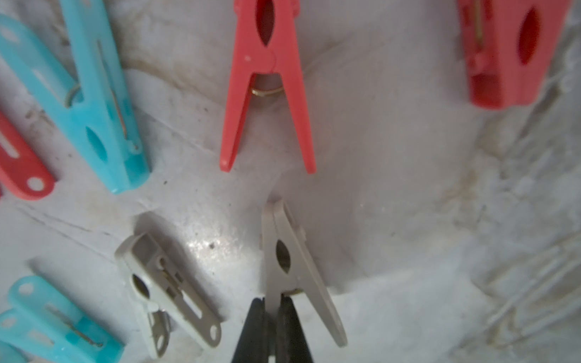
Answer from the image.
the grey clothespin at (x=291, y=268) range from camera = 83 mm
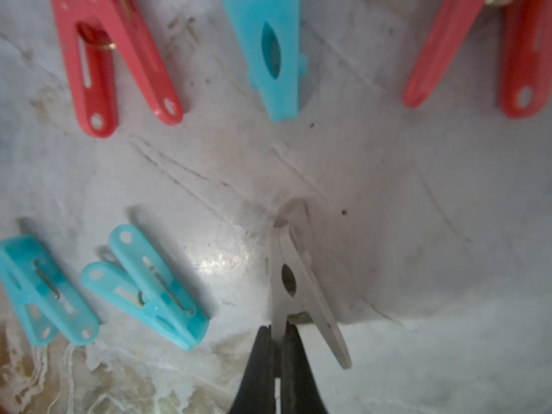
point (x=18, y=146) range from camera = 93 mm
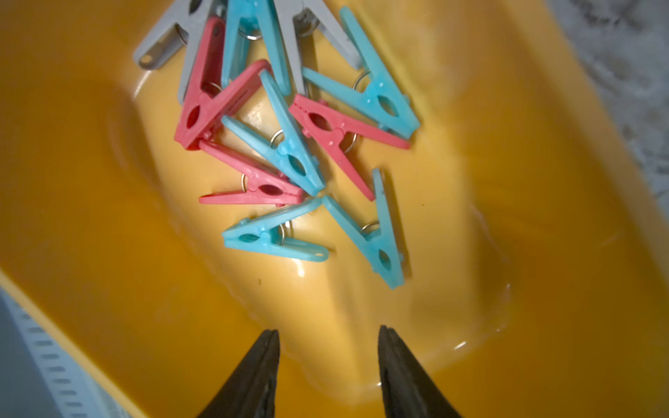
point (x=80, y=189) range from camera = 105 mm
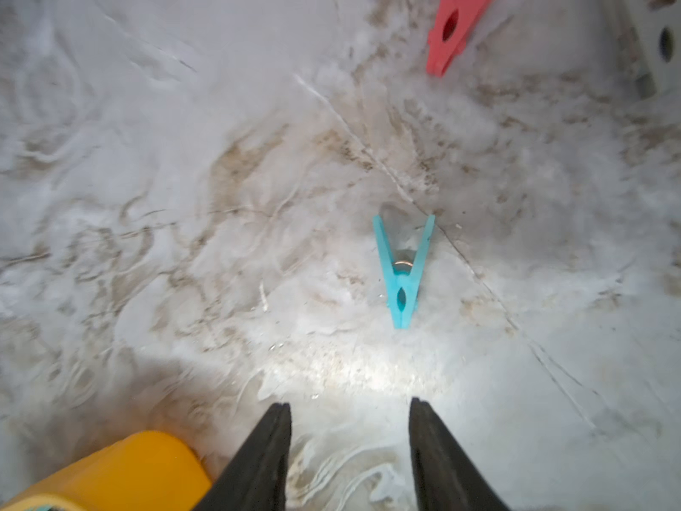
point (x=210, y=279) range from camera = 189 mm
